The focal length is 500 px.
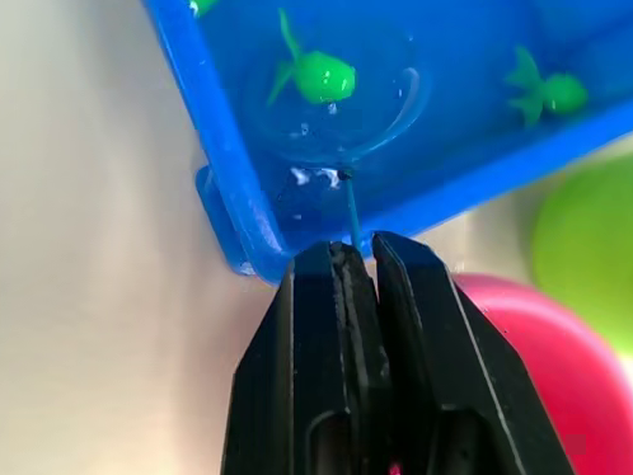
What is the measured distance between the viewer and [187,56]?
136mm

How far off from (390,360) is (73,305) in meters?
0.15

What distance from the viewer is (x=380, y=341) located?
6.6 cm

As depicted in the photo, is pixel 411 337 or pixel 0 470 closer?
pixel 411 337

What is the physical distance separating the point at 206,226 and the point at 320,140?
2.14 inches

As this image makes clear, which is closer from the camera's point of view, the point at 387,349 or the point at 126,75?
the point at 387,349

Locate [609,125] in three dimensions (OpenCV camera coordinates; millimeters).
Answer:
(108, -41, 179)

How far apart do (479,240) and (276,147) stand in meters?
0.10

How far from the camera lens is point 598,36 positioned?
8.73 inches

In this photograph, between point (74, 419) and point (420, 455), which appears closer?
point (420, 455)

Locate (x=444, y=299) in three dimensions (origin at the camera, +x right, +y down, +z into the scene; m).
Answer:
(0.018, 0.008, 0.069)

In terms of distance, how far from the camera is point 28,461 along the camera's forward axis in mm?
170

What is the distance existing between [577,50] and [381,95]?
10.5cm

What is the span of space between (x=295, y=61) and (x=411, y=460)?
15.7 cm

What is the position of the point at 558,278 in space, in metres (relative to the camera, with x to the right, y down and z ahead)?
(0.107, 0.018, 0.218)

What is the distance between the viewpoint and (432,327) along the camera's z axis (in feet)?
0.21

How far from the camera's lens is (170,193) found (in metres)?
0.19

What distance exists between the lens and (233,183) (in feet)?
0.46

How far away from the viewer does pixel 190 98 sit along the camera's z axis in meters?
0.14

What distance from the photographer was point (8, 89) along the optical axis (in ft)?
0.58

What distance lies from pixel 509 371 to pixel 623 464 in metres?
0.14
